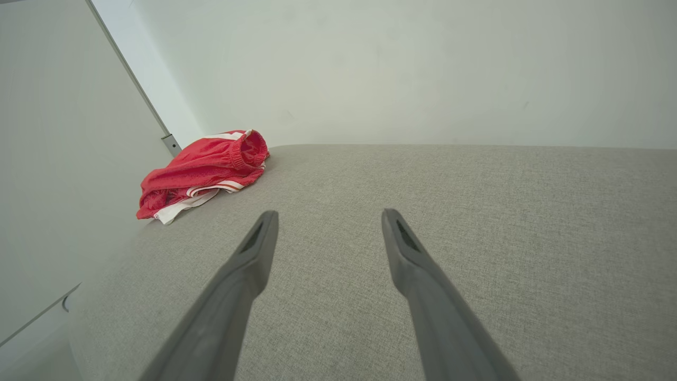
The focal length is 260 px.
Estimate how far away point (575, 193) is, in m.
0.229
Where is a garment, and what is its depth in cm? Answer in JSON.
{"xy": [219, 163], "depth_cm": 40.3}
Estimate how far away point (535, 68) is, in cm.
41.6
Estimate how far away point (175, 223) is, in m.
0.408
